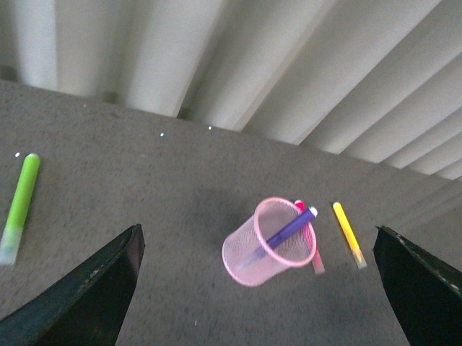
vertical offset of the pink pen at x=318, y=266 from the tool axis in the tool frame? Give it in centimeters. down by 29.2 centimeters
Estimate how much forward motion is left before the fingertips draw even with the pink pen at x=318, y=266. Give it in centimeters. 25.7 centimeters
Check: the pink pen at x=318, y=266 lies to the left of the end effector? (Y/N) N
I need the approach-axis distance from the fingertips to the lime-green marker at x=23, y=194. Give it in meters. 0.185 meters
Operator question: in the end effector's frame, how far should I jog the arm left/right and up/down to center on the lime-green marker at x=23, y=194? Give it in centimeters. left by 23.7 centimeters, down by 10.5 centimeters
